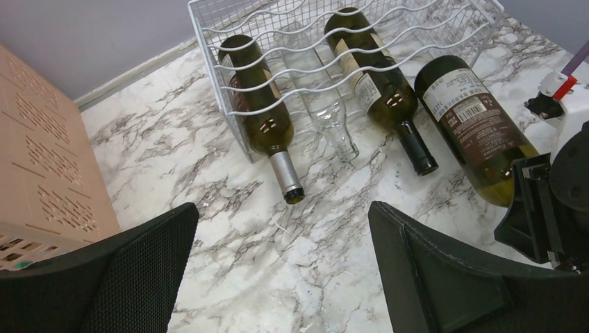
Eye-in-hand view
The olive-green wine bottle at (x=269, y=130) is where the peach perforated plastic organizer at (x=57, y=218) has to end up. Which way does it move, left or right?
Right
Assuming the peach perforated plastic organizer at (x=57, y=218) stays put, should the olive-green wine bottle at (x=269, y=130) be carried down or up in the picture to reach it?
Down
